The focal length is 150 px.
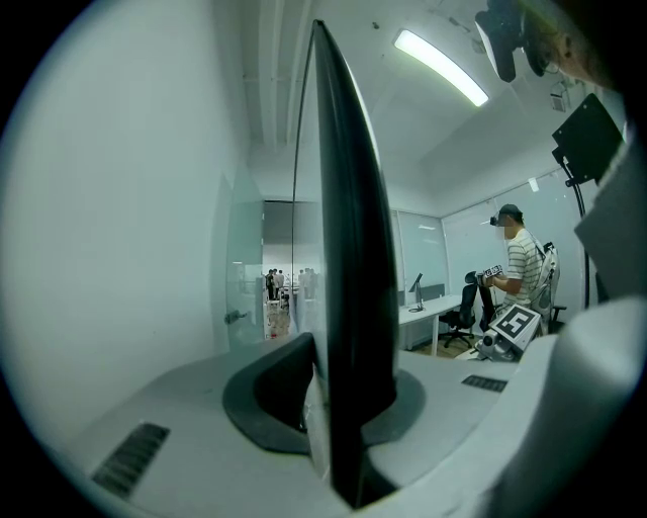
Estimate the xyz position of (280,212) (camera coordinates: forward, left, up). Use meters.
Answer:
(2.333, 0.675, 0.704)

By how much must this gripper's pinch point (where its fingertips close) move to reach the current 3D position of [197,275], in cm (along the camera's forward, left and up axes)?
(74.2, 84.8, -7.2)

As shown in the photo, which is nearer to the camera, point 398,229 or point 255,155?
point 255,155

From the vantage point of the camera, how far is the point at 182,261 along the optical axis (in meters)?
0.698

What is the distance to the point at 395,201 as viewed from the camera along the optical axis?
7.914 ft

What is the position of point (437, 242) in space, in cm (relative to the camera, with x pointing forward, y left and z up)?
(257.7, -224.2, 28.9)

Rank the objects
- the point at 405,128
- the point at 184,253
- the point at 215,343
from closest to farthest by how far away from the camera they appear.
the point at 184,253 < the point at 215,343 < the point at 405,128

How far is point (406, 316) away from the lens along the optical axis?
1666 mm

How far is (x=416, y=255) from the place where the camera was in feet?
7.826

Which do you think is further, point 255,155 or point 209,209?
point 255,155

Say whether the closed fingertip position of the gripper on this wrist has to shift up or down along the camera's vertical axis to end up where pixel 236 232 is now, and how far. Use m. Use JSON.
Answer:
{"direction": "up", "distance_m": 0.241}

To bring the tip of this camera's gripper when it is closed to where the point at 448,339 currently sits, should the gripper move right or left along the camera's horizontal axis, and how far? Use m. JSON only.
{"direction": "right", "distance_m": 2.302}

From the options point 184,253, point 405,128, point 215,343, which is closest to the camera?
point 184,253

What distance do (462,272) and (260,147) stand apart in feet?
13.644

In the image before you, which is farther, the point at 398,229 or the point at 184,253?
the point at 398,229

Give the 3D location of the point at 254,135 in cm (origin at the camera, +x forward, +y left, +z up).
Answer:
(185.0, 105.0, 187.0)

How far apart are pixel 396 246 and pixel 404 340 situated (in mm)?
1558

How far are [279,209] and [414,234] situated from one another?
2.337m

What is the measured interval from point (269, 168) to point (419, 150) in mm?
2809

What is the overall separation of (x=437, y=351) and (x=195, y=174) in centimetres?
353.5

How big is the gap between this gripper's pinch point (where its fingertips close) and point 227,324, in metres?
1.090

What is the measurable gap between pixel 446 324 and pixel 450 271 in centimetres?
106.6

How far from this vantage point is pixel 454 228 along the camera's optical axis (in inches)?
95.78

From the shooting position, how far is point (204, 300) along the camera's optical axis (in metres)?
0.912

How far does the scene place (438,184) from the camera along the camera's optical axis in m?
2.562

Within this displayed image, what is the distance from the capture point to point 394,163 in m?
2.547

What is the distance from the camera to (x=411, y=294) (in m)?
2.255
